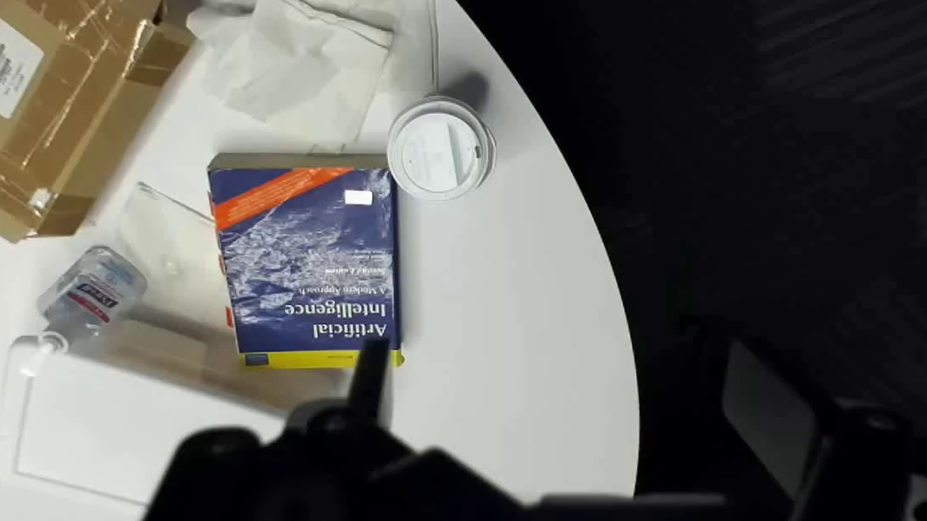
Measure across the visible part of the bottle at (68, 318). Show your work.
True span ~ 13.6 cm
Edges: (37, 349), (128, 261)
Apparent span = sqrt((128 - 37)**2 + (349 - 261)**2) = 127 px
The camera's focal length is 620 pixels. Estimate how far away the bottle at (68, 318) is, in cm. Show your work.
Depth = focal length * true span / apparent span = 620 * 13.6 / 127 = 66.4 cm
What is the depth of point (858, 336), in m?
1.74
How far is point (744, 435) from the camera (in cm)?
15.3
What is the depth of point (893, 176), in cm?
151.6
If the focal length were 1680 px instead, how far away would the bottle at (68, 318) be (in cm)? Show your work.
Depth = focal length * true span / apparent span = 1680 * 13.6 / 127 = 179.9 cm
